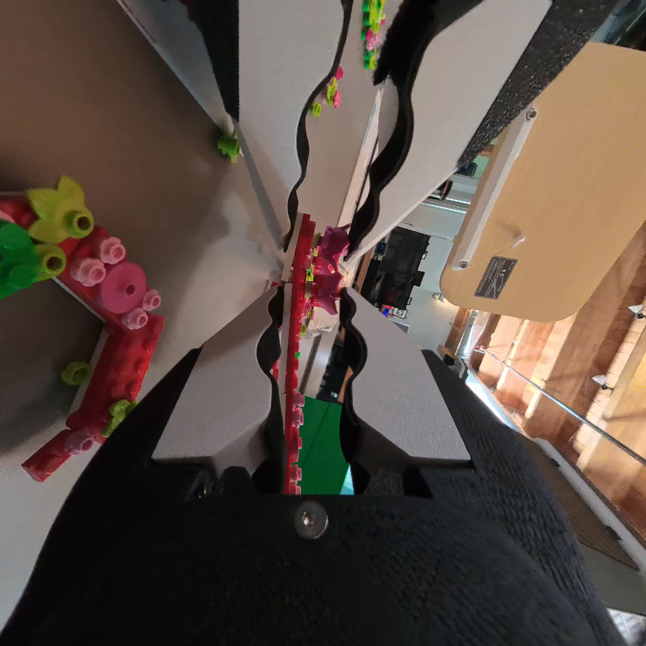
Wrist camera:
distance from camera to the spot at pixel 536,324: 5.03 m
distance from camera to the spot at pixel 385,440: 0.07 m
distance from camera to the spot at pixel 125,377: 0.10 m
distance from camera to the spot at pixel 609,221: 0.43 m
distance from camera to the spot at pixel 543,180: 0.40 m
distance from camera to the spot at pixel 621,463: 2.86 m
